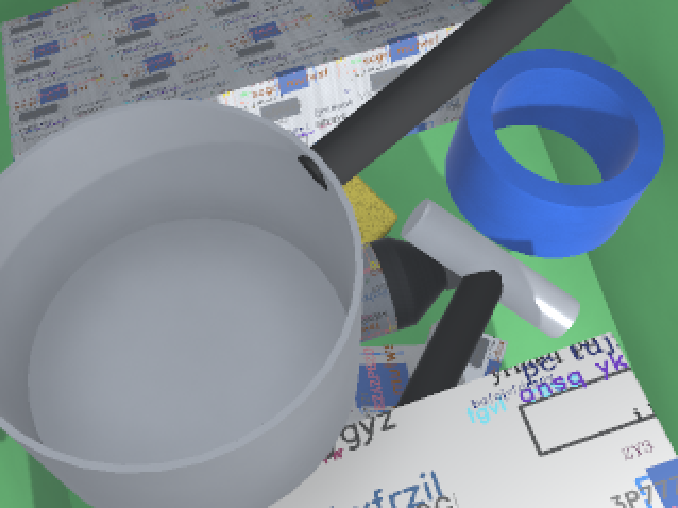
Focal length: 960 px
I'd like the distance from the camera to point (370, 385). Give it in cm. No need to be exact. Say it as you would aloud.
Fifty-five centimetres.
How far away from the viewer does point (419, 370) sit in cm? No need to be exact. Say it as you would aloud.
Fifty-four centimetres.
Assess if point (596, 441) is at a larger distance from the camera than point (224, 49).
No.
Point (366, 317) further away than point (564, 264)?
No.
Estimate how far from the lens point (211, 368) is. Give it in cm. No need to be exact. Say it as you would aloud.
Forty-six centimetres.
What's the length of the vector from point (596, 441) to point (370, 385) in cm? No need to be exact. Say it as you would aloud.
Seventeen centimetres.
